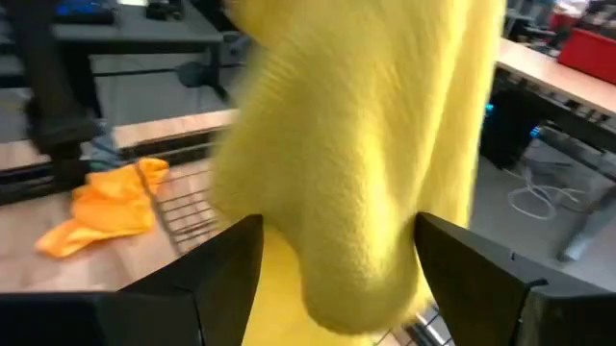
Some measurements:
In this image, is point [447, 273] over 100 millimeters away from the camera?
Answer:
no
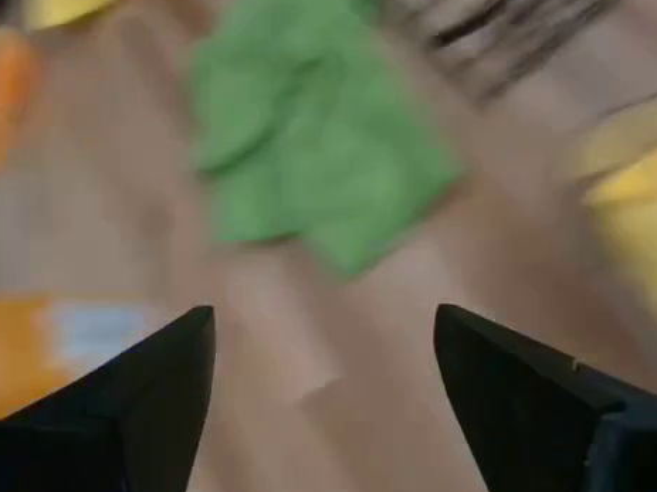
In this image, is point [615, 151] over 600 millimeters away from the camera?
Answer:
no
